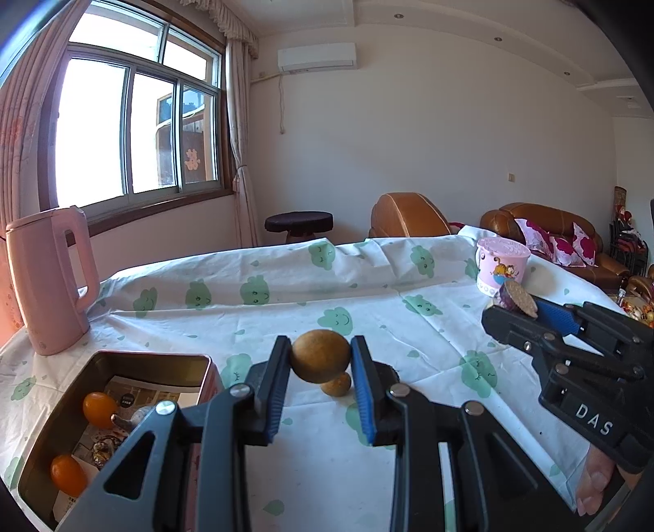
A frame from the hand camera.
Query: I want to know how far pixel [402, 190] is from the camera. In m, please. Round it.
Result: 2.3 m
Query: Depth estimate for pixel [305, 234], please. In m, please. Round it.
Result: 2.1 m
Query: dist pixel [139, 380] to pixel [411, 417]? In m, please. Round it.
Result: 0.3 m
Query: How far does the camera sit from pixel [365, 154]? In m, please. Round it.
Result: 2.2 m
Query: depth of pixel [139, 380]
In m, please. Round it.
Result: 0.2 m
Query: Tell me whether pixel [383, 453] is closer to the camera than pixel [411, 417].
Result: nope
